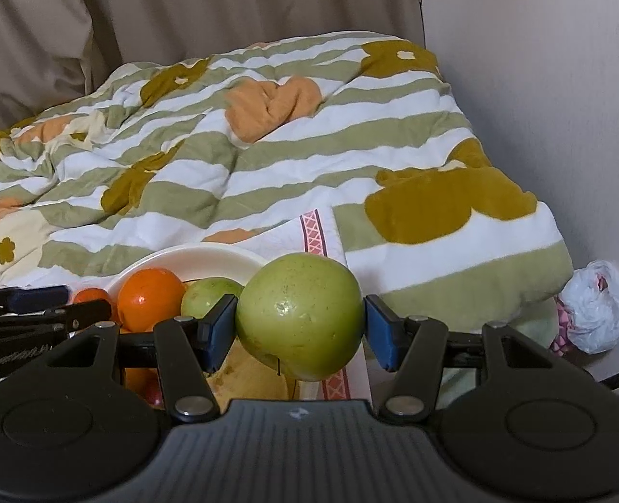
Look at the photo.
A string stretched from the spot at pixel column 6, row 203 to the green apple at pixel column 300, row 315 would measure 102.6 centimetres.
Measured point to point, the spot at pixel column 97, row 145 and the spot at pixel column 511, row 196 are 96.6 centimetres apart.
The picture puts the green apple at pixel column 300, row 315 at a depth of 11.8 centimetres.
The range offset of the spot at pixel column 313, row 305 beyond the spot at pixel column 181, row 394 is 5.5 centimetres.
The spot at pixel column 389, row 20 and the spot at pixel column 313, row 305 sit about 134.2 centimetres from each other.
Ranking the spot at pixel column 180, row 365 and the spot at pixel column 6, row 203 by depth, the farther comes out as the spot at pixel column 6, row 203.
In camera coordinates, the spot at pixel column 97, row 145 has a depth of 83.0 centimetres.
